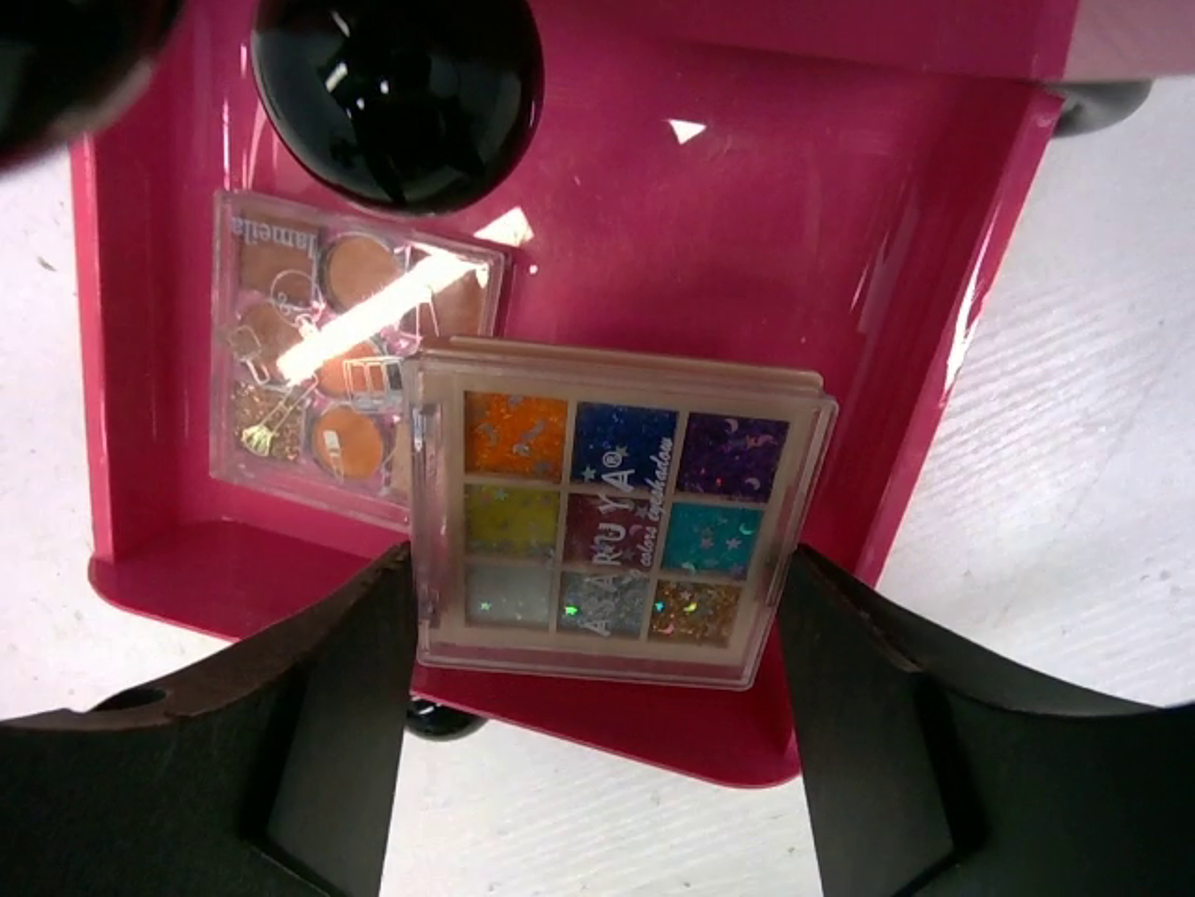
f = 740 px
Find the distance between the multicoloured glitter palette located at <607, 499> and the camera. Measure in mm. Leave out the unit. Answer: 132
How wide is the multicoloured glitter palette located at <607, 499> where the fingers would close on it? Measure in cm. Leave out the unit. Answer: 7
